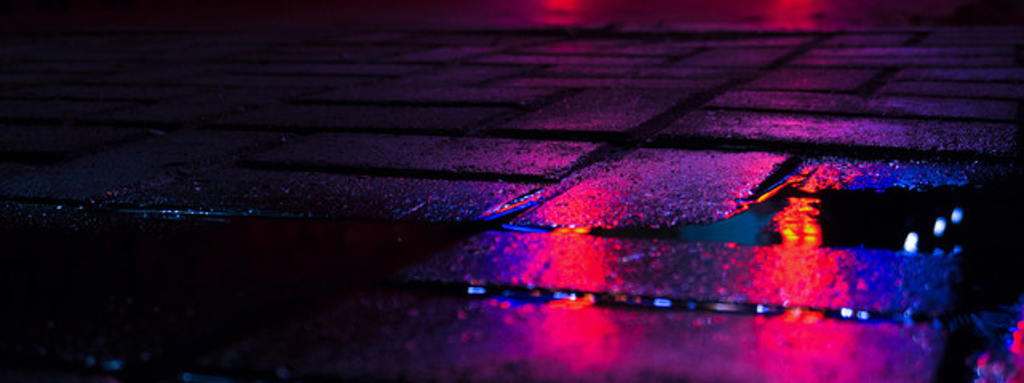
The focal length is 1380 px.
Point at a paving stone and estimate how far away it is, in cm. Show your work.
Position in the image: (697, 270)
Opposite edges: (404, 270), (951, 284)
Size in pixels = √((951 - 404)² + (284 - 270)²) = 547 px
Actual size ≈ 19.5 cm
Distance = focal length · actual size / size in pixels = 1380 · 19.5 / 547 = 49.2 cm
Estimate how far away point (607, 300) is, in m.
0.468
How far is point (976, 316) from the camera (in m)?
0.449
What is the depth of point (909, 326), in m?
0.440
